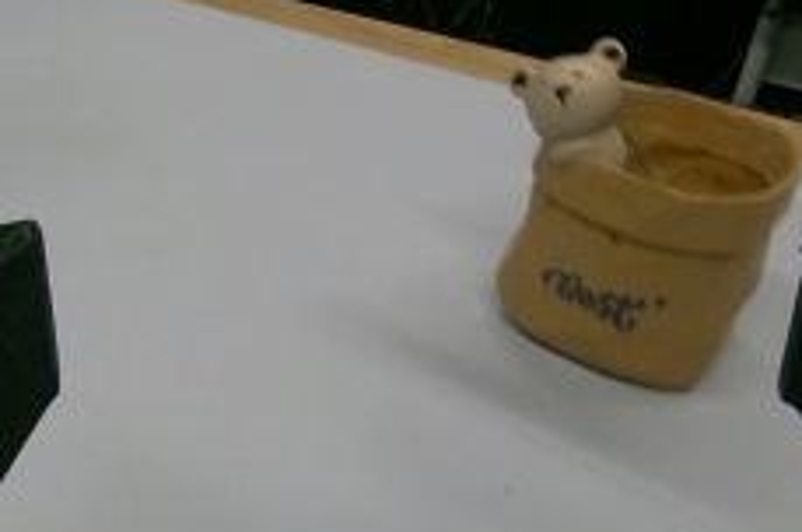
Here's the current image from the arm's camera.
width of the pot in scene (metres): 0.072
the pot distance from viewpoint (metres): 0.224
